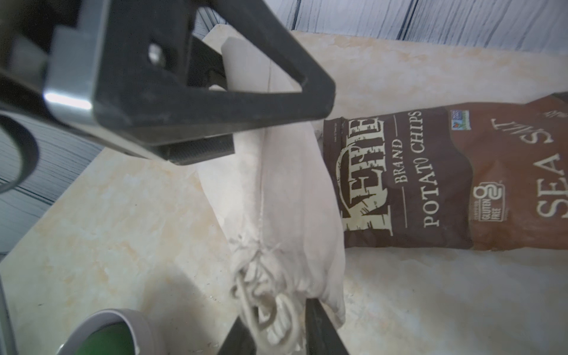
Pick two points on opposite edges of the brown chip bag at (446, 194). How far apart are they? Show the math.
True span ≈ 14.4 cm
Endpoints: (445, 106), (447, 247)
Span in the image = √((447 − 445)² + (247 − 106)²) = 141 px
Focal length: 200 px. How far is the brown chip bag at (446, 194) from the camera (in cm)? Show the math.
Distance from the camera = focal length × true span / span in the image = 200 × 14.4 / 141 = 20.4 cm
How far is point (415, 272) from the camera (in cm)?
19.3
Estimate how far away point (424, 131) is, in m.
0.21
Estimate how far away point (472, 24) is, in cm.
27.1
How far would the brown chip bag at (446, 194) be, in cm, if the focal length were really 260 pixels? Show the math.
Distance from the camera = focal length × true span / span in the image = 260 × 14.4 / 141 = 26.6 cm
